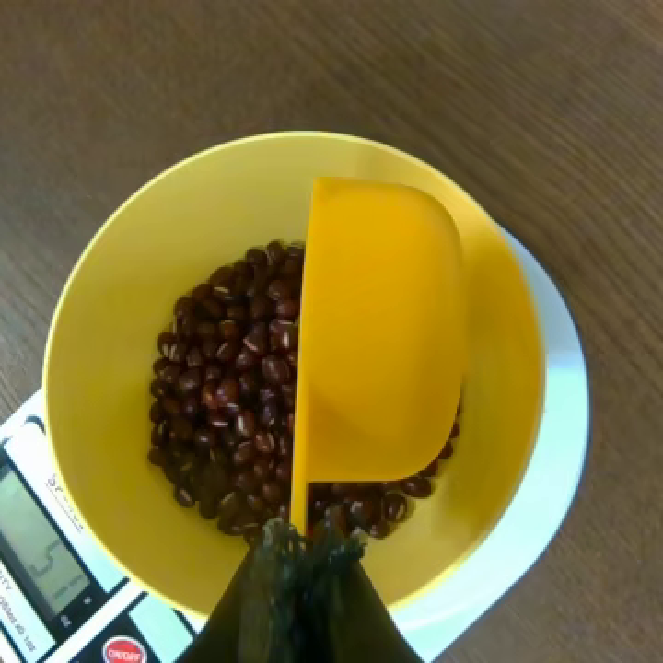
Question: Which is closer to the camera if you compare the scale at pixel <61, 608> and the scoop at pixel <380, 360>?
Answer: the scoop

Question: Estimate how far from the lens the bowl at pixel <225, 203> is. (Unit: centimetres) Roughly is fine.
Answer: approximately 17 cm

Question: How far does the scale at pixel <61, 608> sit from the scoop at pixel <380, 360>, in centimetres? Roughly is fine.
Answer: approximately 16 cm

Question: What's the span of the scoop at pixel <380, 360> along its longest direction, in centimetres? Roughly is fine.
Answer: approximately 6 cm

